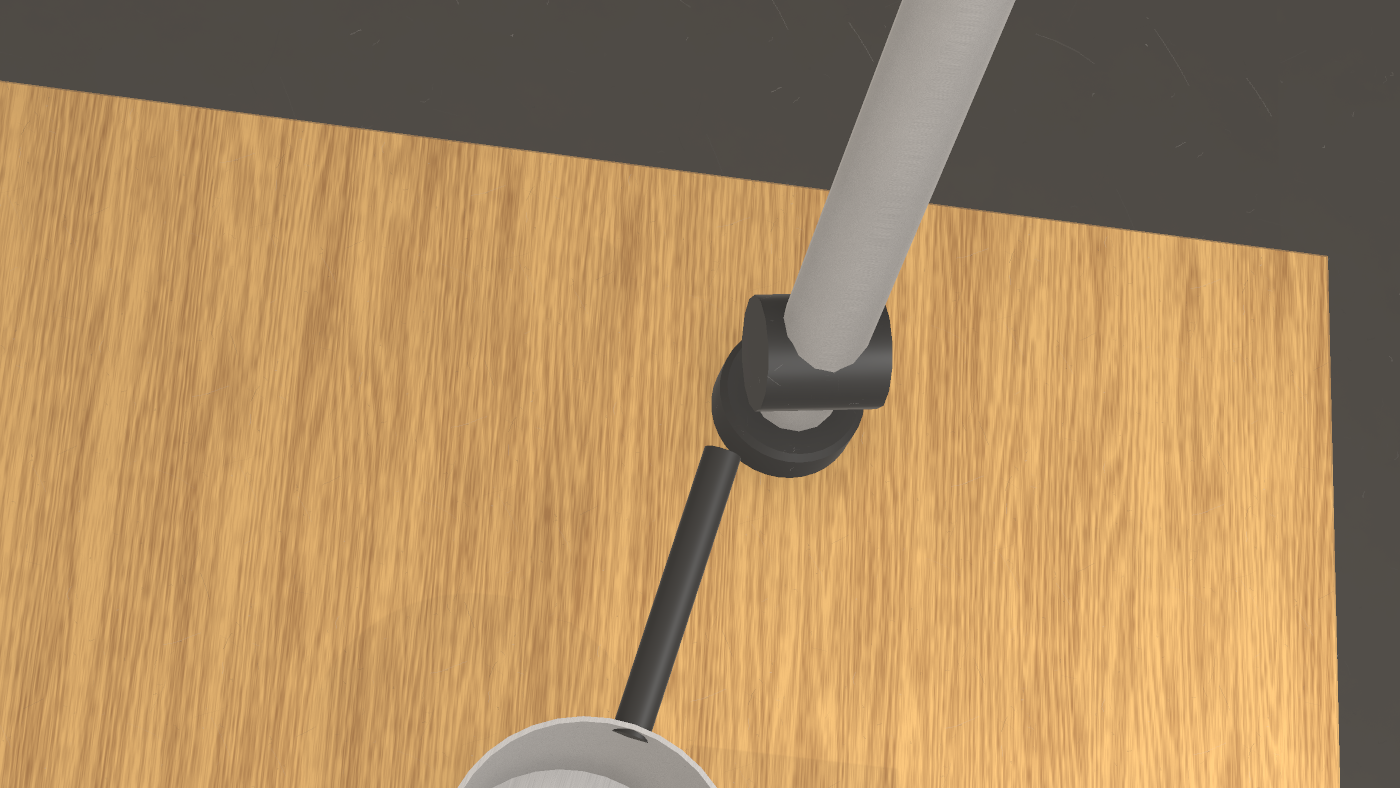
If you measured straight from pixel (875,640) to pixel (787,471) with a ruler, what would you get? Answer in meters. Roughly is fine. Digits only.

0.1

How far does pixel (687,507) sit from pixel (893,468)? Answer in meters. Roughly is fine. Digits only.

0.2

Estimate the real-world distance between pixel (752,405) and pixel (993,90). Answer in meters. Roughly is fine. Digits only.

1.1

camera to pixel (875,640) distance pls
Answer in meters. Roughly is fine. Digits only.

2.0

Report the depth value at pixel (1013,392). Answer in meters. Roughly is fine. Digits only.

2.1

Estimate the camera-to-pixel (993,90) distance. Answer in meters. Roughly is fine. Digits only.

3.0

